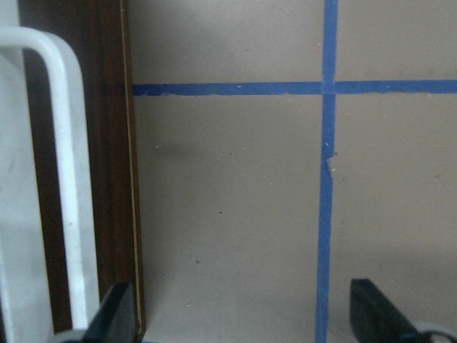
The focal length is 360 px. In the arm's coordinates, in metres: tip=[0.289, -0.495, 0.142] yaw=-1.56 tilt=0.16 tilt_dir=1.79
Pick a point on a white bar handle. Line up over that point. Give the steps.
White bar handle: pixel (65, 166)
Where the gripper would land: (253, 204)
Offset right in the picture ~ -0.064 m
Offset up in the picture ~ 0.059 m
Picture right, in the arm's axes = (cos(yaw), sin(yaw)) = (cos(-1.56), sin(-1.56)) = (0.011, -1.000)
Picture up, in the arm's axes = (-sin(yaw), cos(yaw)) = (1.000, 0.011)
Move = offset right * picture right + offset up * picture up = -0.064 * (0.011, -1.000) + 0.059 * (1.000, 0.011) = (0.058, 0.065) m
Goal = tip + move = (0.289, -0.495) + (0.058, 0.065) = (0.347, -0.430) m
Distance to move = sqrt(0.058**2 + 0.065**2) = 0.087 m
Already lined up (within 0.02 m)? 0.087 >= 0.02, so no
